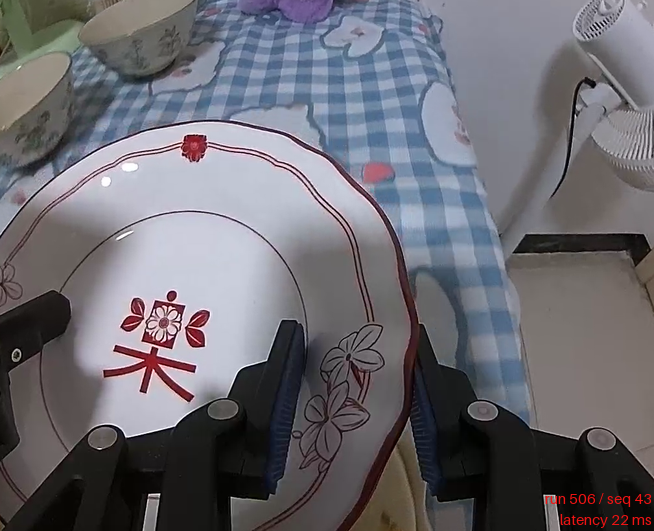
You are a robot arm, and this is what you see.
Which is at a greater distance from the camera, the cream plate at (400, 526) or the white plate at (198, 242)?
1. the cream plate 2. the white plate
2

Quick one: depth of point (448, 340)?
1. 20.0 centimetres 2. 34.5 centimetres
1

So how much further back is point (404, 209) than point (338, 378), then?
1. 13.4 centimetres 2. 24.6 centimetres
1

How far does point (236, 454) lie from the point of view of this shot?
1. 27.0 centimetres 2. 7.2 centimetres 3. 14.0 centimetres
2

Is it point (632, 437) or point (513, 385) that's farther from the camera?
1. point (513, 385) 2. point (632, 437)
2

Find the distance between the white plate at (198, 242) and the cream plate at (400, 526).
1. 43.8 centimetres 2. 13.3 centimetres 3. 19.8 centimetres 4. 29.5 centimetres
2

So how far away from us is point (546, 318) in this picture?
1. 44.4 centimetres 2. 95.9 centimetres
2

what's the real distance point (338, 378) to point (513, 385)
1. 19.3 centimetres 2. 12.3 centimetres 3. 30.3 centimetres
2

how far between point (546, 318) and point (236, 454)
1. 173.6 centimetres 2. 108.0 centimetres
2

